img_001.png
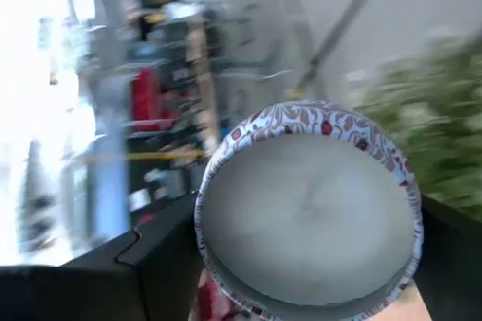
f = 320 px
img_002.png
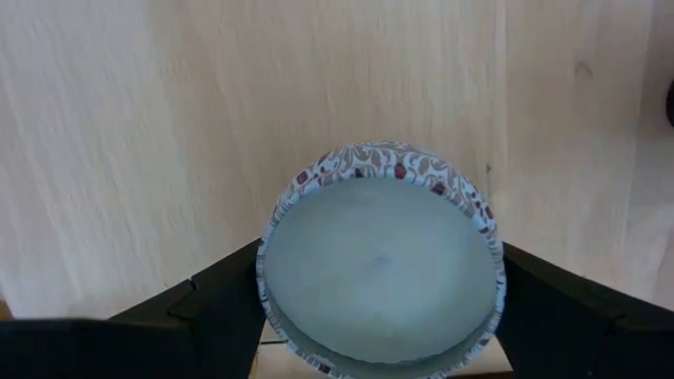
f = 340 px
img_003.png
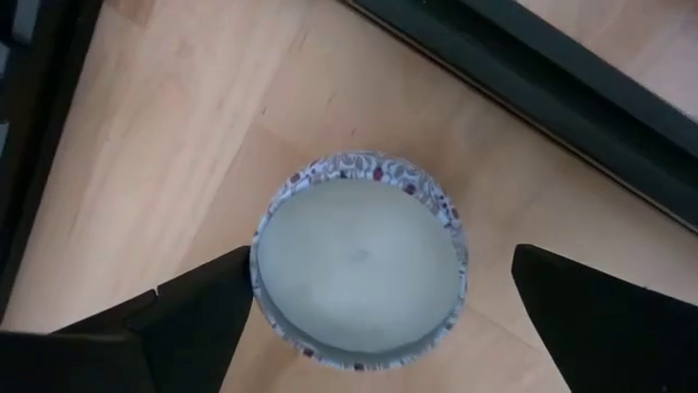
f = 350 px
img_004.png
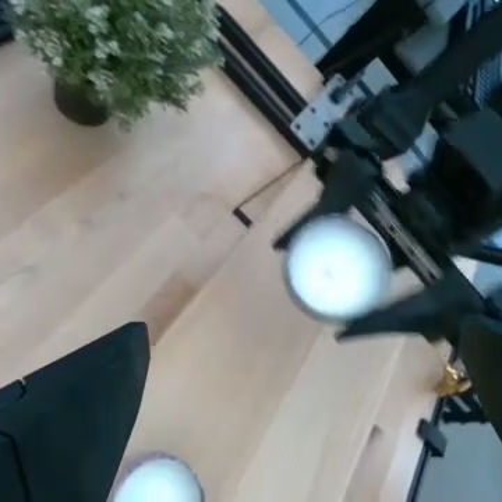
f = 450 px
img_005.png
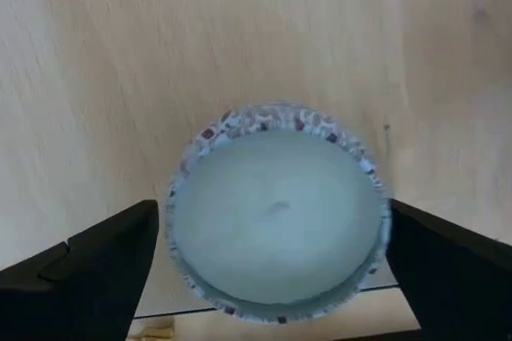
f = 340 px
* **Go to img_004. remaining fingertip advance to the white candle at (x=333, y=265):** 0.141 metres.
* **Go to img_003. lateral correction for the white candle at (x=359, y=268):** Left by 0.008 metres.
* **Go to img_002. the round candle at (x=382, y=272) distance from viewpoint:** 0.093 metres.
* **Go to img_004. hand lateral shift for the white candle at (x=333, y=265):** Right by 0.031 metres.
